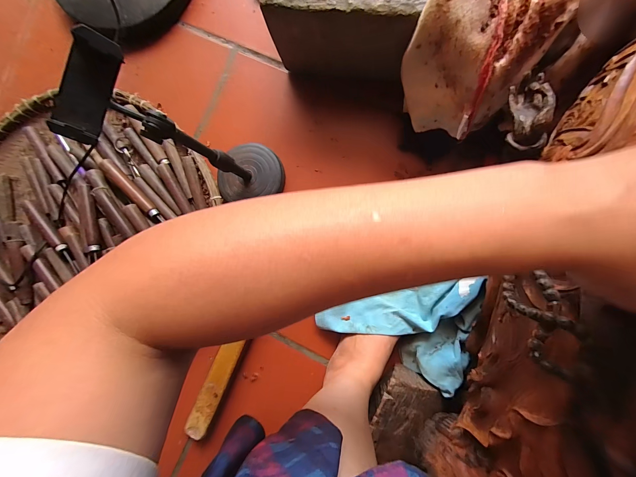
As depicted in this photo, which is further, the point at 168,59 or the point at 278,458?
the point at 168,59

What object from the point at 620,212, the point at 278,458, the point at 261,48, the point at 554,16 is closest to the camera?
the point at 620,212

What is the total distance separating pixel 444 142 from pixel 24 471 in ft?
1.582

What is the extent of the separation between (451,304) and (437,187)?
28.4 centimetres

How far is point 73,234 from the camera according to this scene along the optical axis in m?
0.471

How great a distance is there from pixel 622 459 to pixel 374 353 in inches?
8.66

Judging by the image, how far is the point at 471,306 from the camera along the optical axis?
0.361 m

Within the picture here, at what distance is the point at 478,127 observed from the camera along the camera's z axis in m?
0.351

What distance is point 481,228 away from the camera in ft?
0.354

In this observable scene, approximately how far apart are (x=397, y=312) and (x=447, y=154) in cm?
25.2

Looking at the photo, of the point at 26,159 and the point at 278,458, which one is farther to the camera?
the point at 26,159

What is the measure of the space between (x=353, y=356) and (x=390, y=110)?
1.232 ft

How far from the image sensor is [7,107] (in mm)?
495

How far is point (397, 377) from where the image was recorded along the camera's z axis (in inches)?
14.36

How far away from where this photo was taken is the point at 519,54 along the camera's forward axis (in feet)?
0.888

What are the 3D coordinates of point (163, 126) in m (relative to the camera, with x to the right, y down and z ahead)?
(-0.134, -0.097, 0.234)

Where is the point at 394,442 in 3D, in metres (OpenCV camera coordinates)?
(0.106, 0.279, 0.367)

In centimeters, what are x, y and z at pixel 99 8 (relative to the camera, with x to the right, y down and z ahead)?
(-36.5, -38.5, 45.0)

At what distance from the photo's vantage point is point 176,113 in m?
0.584

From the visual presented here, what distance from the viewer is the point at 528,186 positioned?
113mm

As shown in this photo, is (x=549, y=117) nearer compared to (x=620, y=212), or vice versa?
(x=620, y=212)

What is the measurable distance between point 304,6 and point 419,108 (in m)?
0.184

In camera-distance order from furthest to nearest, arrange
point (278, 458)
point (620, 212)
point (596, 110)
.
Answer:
point (596, 110) > point (278, 458) > point (620, 212)
